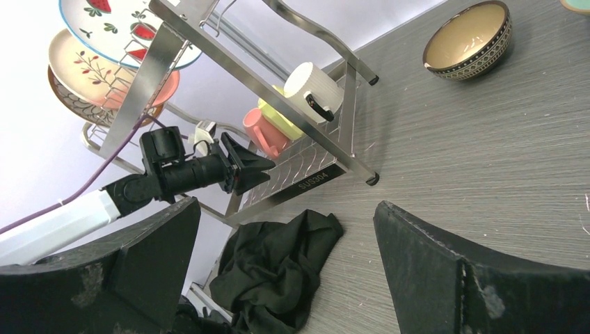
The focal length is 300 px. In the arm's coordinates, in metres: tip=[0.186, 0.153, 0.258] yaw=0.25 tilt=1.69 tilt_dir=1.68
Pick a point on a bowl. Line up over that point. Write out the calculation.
Bowl: at (467, 44)
Going straight down, the gripper lands: below the image
Offset right in the image ≈ 0.154 m
Offset up in the image ≈ 0.350 m
Image right, in the arm's axes = (cos(yaw), sin(yaw)) = (cos(0.25), sin(0.25)) = (0.969, 0.247)
Image up, in the arm's axes = (-sin(yaw), cos(yaw)) = (-0.247, 0.969)
Move = offset right × image right + offset up × image up = 0.154 × (0.969, 0.247) + 0.350 × (-0.247, 0.969) = (0.063, 0.377) m
New position = tip + move = (0.186, 0.153) + (0.063, 0.377) = (0.249, 0.530) m
Length of the move = √(0.063² + 0.377²) = 0.382 m
Already lined up (within 0.02 m)? 0.382 ≥ 0.02, so no
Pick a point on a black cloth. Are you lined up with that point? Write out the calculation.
Black cloth: at (265, 284)
Going straight down, the gripper lands: below the image
Offset right in the image ≈ -0.249 m
Offset up in the image ≈ 0.132 m
Image right, in the arm's axes = (cos(yaw), sin(yaw)) = (cos(0.25), sin(0.25)) = (0.969, 0.247)
Image up, in the arm's axes = (-sin(yaw), cos(yaw)) = (-0.247, 0.969)
Move = offset right × image right + offset up × image up = -0.249 × (0.969, 0.247) + 0.132 × (-0.247, 0.969) = (-0.274, 0.066) m
New position = tip + move = (0.186, 0.153) + (-0.274, 0.066) = (-0.088, 0.219) m
Length of the move = √((-0.274)² + 0.066²) = 0.282 m
Lined up (within 0.02 m)? 0.282 ≥ 0.02, so no
